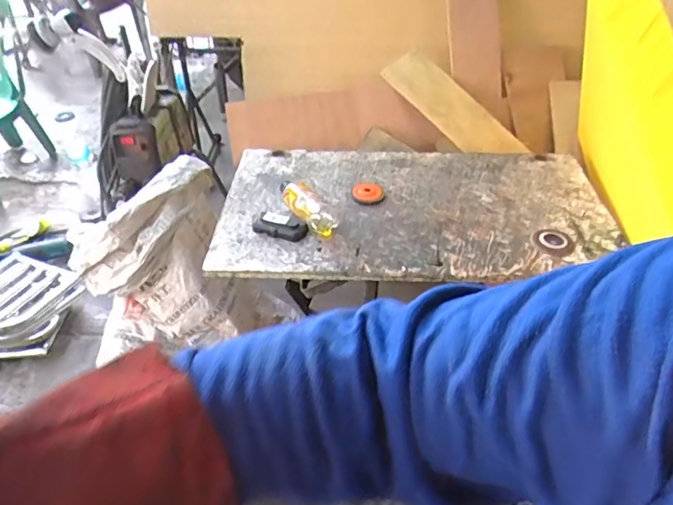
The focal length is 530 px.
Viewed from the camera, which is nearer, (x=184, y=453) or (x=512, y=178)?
(x=184, y=453)

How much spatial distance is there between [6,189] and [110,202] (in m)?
0.817

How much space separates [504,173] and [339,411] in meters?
1.048

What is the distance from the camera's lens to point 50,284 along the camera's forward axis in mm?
1460

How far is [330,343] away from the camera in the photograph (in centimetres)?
30.0

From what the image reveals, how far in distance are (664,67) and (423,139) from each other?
58.1 cm

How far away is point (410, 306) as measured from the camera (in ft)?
1.009

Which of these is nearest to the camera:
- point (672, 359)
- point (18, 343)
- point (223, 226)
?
point (672, 359)

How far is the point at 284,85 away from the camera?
1.733m

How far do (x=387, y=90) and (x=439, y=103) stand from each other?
147mm

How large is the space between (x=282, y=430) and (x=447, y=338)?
3.88 inches

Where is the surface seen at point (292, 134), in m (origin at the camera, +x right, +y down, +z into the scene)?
(-0.122, -0.325, 1.467)

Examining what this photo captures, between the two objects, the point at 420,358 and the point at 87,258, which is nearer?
the point at 420,358

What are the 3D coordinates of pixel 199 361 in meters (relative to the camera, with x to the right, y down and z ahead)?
(-0.076, 0.060, 0.294)

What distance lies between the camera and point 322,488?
11.63 inches

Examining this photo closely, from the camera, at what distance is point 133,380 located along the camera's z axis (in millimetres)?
270

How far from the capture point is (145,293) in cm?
123.9

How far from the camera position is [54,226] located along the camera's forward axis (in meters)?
1.863

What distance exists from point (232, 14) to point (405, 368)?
1.531 metres

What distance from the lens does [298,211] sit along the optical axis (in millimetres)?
1065

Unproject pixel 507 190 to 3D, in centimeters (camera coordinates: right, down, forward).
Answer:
(37.7, -13.6, 117.2)

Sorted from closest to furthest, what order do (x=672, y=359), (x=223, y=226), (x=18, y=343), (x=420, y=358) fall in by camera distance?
1. (x=672, y=359)
2. (x=420, y=358)
3. (x=223, y=226)
4. (x=18, y=343)

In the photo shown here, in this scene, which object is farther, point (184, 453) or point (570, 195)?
point (570, 195)
